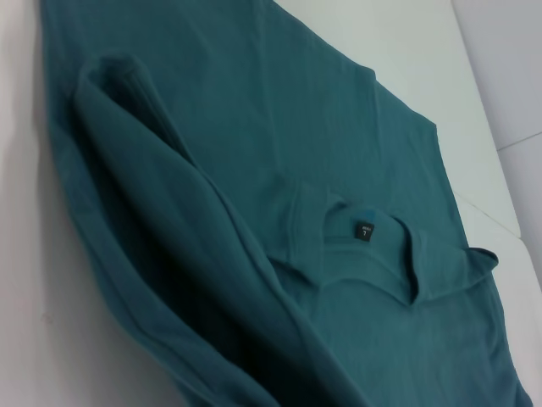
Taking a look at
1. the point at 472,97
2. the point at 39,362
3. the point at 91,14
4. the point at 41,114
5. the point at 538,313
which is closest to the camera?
the point at 39,362

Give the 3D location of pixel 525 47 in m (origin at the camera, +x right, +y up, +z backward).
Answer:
(0.494, 0.305, -0.991)

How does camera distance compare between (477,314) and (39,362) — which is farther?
(477,314)

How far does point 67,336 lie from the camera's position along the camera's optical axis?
209mm

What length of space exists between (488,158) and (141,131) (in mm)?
782

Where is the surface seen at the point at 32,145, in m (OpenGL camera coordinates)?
(-0.101, 0.027, -0.226)

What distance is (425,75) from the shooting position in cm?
76.6

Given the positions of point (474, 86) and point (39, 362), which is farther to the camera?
point (474, 86)

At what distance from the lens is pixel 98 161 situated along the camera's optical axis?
24.4cm

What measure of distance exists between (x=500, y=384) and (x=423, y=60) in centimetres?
47.6

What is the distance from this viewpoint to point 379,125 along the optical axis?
0.547 meters

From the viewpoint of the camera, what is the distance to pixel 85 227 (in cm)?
22.5

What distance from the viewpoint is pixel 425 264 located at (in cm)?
49.0

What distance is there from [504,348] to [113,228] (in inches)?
19.83

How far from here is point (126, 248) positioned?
238 mm

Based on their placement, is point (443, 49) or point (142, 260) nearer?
point (142, 260)

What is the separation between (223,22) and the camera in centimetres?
38.2

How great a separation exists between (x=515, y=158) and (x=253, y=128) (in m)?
0.758

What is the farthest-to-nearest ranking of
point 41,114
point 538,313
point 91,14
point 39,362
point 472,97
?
1. point 472,97
2. point 538,313
3. point 91,14
4. point 41,114
5. point 39,362

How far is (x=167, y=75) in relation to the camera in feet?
1.017

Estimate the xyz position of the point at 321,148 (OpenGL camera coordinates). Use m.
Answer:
(0.047, 0.049, -0.429)

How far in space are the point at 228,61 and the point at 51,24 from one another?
138 mm

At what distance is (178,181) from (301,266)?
0.418 ft
